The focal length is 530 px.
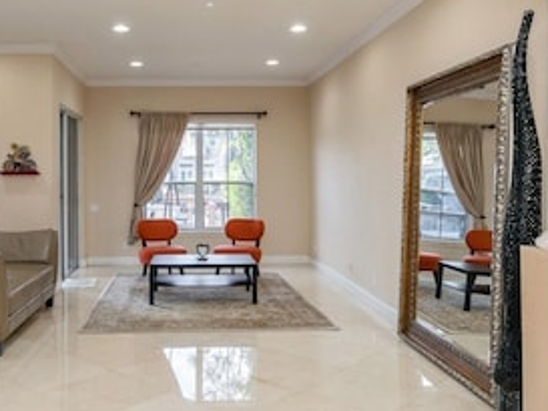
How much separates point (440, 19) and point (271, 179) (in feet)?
14.4

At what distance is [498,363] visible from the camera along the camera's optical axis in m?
3.01

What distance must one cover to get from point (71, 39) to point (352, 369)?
4.20 metres

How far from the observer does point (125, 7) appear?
14.3 ft

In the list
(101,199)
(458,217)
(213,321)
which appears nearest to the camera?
(458,217)

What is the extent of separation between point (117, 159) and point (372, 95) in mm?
4029

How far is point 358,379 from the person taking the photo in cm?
371

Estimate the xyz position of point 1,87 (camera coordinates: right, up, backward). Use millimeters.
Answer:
(-3013, 1304, -5419)

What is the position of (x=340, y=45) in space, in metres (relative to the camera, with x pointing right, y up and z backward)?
(0.70, 1.82, -6.05)

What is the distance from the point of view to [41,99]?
217 inches

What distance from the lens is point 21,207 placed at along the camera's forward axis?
555 cm

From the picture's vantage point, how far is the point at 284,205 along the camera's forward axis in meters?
8.25

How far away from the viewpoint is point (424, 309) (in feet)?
14.8

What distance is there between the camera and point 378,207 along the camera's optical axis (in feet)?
17.8

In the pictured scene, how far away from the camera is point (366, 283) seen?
585 centimetres

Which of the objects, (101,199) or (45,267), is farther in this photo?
(101,199)

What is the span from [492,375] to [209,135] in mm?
5843

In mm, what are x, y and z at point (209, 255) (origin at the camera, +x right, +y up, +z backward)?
(-774, -565, -6099)

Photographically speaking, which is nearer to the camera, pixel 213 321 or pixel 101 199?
pixel 213 321

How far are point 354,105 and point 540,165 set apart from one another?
3303 mm

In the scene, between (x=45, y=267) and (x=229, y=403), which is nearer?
(x=229, y=403)

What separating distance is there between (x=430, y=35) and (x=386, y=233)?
187 centimetres

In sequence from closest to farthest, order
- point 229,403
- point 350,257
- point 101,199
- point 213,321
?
point 229,403
point 213,321
point 350,257
point 101,199
